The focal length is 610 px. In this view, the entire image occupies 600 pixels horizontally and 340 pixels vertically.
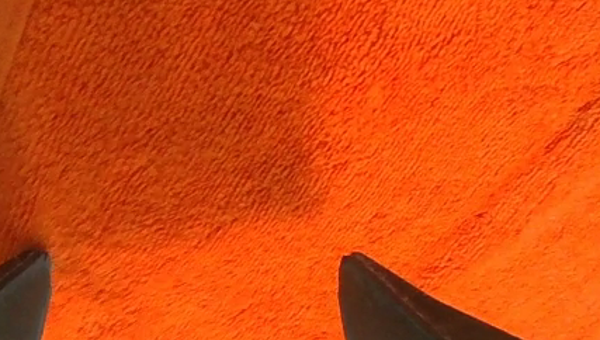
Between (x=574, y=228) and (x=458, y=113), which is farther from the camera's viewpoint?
(x=574, y=228)

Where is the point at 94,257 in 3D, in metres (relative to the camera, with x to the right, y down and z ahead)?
(-0.053, 0.022, 0.148)

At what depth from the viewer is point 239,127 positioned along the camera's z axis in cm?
14.2

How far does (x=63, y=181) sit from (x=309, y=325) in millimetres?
95

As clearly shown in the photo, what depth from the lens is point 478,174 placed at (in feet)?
0.584

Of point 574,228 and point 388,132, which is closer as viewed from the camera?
point 388,132

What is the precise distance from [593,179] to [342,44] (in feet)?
0.327

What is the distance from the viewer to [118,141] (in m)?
0.132

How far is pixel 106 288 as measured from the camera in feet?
0.511

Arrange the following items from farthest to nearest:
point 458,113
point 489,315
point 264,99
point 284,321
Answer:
point 489,315 > point 284,321 > point 458,113 > point 264,99

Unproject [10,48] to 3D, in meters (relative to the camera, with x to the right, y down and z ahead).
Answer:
(-0.057, -0.024, 0.112)

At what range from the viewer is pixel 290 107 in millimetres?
144

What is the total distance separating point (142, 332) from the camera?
0.559ft

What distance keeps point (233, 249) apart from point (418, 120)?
58 mm

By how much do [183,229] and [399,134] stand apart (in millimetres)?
61

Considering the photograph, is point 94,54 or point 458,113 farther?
point 458,113

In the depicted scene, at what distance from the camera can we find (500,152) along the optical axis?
0.175 metres

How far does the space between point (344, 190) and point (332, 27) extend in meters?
0.047

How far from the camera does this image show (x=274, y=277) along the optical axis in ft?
0.574

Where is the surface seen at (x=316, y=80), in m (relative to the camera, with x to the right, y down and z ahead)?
(0.003, -0.021, 0.143)

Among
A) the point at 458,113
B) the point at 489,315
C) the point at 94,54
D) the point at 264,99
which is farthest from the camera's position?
the point at 489,315

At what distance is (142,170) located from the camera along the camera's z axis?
139mm
